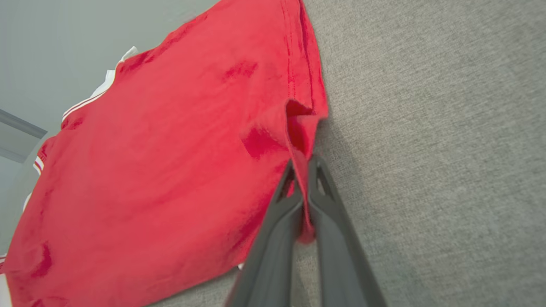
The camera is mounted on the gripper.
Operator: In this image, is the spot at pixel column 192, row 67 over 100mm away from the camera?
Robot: yes
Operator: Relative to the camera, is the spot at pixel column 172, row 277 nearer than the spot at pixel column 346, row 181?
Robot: no
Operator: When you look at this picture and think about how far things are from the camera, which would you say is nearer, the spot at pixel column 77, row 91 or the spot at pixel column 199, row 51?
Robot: the spot at pixel column 199, row 51
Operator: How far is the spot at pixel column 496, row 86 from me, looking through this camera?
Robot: 110mm
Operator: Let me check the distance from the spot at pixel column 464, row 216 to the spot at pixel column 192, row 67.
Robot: 252mm
